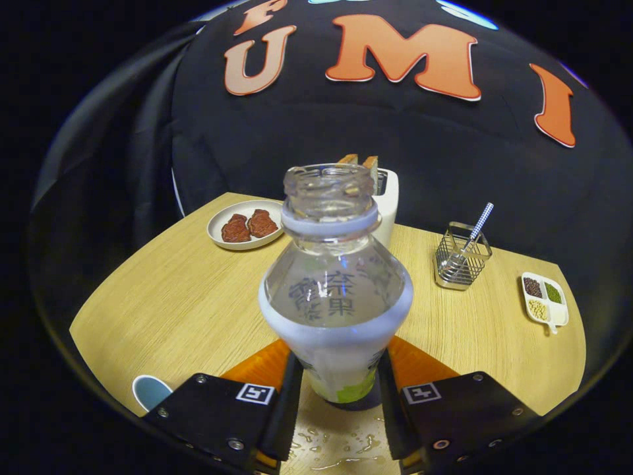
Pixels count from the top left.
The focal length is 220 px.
Operator: If I drew a straight line from the spot at pixel column 316, row 359 to the white plate near column 245, row 224, how long would it be?
Robot: 437mm
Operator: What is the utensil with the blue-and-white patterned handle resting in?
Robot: It is resting in a small metal wire basket.
Operator: Checking: how far is the point near column 416, row 367 from my camera right now?
Robot: 82mm
Operator: If you stretched a string from the wooden table near column 177, row 303 straight to the point near column 416, row 367, how long would it be?
Robot: 350mm
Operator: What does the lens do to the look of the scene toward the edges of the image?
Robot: The wide fisheye lens bends the scene and leaves dark, rounded edges.
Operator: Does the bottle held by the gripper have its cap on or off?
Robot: Cap off
Operator: Now find how far the spot at pixel column 302, row 140 is from the white toaster near column 388, row 198.
Robot: 366mm
